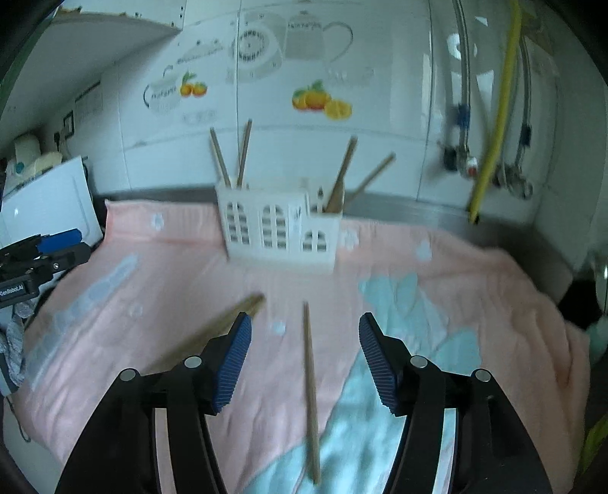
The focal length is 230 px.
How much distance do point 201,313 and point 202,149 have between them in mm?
309

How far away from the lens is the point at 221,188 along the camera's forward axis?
0.327 metres

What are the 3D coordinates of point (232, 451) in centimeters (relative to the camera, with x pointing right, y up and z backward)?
(-6.8, -18.5, -15.9)

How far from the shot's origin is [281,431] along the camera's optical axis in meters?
0.183

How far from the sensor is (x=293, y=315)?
1.031 feet

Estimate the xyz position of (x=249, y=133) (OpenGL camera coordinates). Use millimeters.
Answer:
(-96, 222, -365)

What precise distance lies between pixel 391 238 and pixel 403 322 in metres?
0.155

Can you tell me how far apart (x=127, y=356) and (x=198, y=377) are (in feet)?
0.895

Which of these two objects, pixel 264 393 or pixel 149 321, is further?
pixel 149 321

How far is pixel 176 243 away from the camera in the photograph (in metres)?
0.453

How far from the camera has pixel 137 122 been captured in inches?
14.19

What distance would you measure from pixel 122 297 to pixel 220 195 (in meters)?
0.252

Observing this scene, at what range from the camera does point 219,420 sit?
0.186 metres

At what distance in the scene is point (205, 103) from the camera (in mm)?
337

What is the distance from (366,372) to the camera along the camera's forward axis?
0.784 feet

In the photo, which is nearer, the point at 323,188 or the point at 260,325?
the point at 260,325

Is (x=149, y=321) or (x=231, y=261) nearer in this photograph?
(x=149, y=321)

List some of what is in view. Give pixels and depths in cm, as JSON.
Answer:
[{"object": "single wooden chopstick", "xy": [310, 384], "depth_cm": 22.9}]
